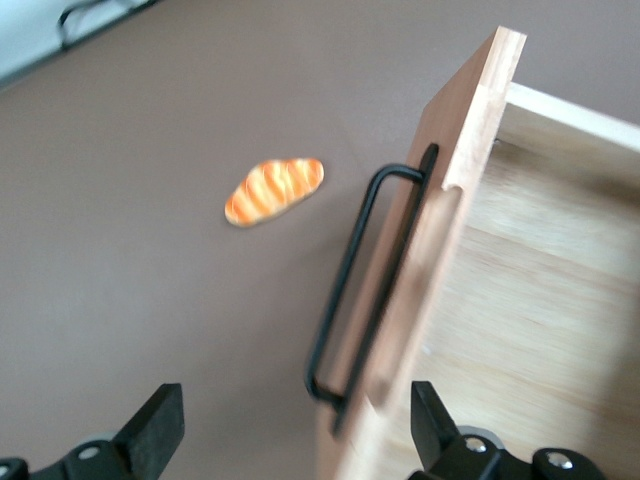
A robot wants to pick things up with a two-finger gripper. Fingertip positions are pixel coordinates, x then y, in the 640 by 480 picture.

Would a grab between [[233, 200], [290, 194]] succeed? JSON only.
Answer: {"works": false, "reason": "too_narrow"}

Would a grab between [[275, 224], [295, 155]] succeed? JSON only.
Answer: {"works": true}

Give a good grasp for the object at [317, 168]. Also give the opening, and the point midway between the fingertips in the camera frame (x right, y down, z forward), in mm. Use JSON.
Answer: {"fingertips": [[257, 160], [290, 216]], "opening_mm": 79, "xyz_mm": [-60, -70, 480]}

